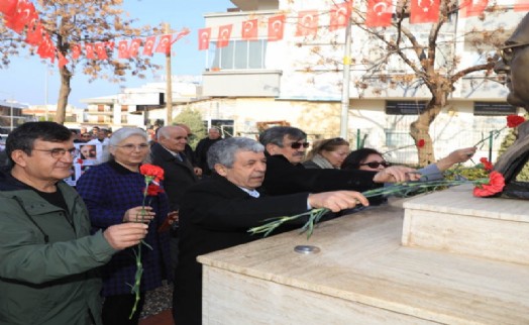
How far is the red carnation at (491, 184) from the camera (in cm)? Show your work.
Edges: (476, 197), (501, 173)
Physical size ≈ 14.7 cm
Apparent size = √((501 − 476)² + (197 − 173)²) = 35 px
Focal length ≈ 480 px
Distance from the camera = focal length × physical size / apparent size = 480 × 14.7 / 35 = 201.6 cm
